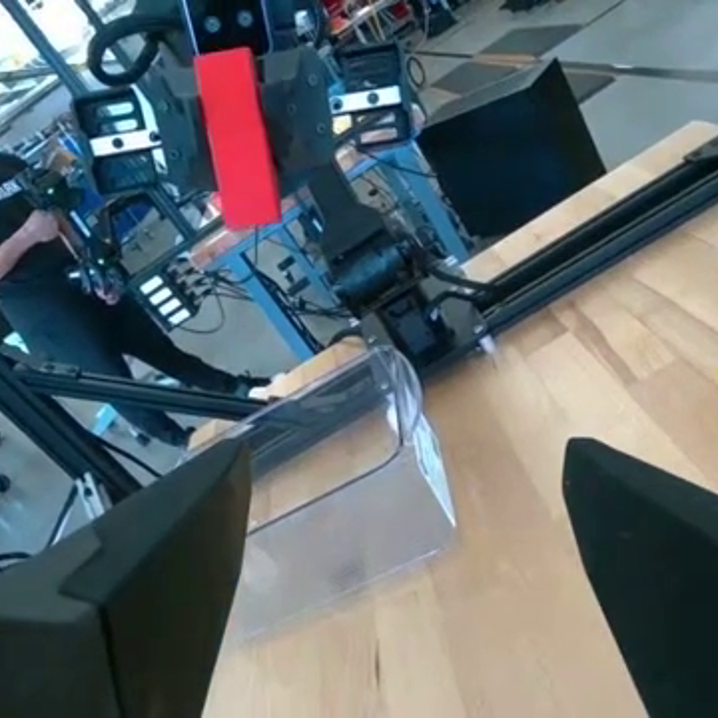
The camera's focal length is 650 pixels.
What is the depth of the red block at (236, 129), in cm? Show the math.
Physical size ≈ 7.9 cm
Edges: (221, 49), (255, 228)
Size in the image = √((255 - 221)² + (228 - 49)²) = 182 px
Depth = focal length · physical size / size in the image = 650 · 7.9 / 182 = 28.2 cm
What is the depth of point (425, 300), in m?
0.65
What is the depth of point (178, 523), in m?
0.07
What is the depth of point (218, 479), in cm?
8.5
